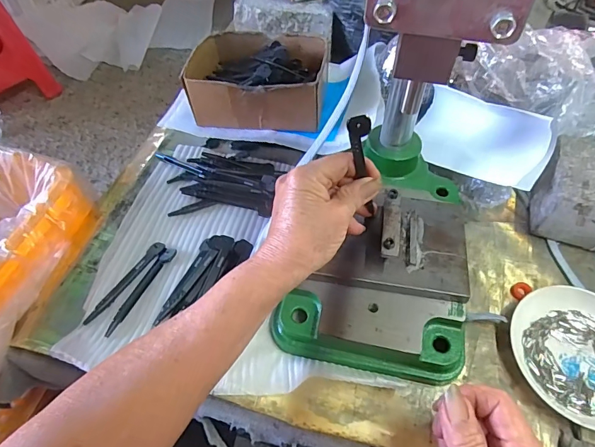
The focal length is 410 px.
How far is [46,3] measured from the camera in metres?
1.41

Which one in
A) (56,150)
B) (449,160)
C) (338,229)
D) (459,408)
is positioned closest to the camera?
(459,408)

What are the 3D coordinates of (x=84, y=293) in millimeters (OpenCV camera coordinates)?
(-197, 65, 389)

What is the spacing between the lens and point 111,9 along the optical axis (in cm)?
151.0

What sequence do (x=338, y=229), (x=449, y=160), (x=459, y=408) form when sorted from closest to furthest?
(x=459, y=408)
(x=338, y=229)
(x=449, y=160)

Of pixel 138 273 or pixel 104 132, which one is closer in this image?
pixel 138 273

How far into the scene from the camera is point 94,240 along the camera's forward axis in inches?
16.66

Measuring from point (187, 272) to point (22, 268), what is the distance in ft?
0.52

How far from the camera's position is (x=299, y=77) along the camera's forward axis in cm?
51.3

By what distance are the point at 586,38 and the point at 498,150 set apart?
17.3 cm

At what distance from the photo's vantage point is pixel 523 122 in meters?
0.41

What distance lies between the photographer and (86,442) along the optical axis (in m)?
0.23

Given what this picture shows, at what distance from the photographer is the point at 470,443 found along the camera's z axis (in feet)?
0.78

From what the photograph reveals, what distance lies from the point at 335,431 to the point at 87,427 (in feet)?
0.56

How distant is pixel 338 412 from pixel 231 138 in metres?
0.33

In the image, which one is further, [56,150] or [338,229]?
[56,150]

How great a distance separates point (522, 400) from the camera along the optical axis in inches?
13.05

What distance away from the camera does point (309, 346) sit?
1.150 ft

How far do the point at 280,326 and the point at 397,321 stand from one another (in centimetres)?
9.8

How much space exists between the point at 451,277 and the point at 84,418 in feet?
0.91

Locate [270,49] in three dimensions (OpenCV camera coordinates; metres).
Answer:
(-0.034, -0.221, 0.519)

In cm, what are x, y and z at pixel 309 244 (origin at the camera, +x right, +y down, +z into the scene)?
(0.8, 1.5, 28.5)

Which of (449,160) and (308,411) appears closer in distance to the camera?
(308,411)
